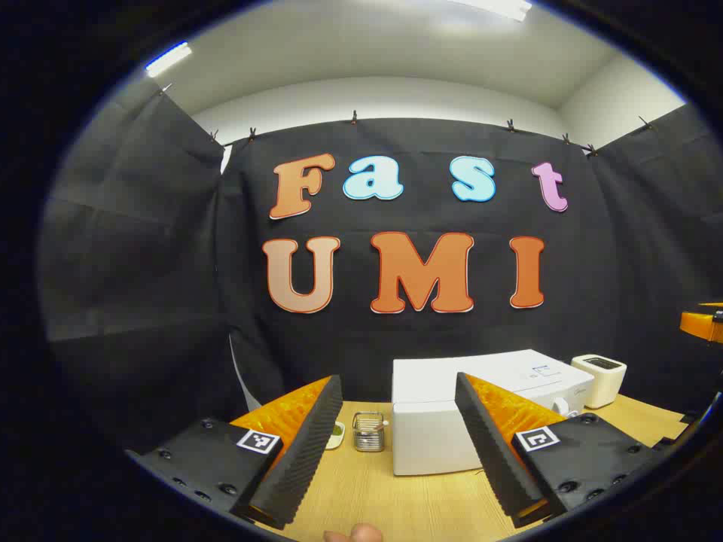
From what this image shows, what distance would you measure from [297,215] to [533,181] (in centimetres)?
104.2

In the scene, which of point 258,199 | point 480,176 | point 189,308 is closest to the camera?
point 189,308

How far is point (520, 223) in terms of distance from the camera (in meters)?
0.80

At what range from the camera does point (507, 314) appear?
30.62 inches

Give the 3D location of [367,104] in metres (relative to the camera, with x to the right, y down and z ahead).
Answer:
(-0.006, -0.991, 0.979)

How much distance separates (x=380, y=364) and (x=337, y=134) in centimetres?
115.1

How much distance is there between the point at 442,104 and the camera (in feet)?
3.06

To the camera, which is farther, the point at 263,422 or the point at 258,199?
the point at 258,199

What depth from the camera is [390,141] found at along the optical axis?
0.93 metres

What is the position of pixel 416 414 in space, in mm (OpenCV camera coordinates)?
(79, 255, 308)

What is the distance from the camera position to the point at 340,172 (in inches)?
36.76

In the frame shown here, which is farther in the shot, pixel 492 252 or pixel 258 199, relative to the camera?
pixel 258 199

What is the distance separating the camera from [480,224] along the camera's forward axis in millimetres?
823

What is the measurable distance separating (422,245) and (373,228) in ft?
0.63

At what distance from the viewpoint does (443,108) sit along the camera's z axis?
3.051 ft

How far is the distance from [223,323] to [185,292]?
9.54 inches

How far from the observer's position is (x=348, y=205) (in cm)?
90.1

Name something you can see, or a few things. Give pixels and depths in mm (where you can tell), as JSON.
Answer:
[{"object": "metal wire holder", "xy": [368, 432]}, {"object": "small dish", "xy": [335, 434]}, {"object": "white microwave oven", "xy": [437, 421], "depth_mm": 301}, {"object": "wooden table", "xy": [378, 497]}, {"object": "white toaster", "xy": [600, 379]}]
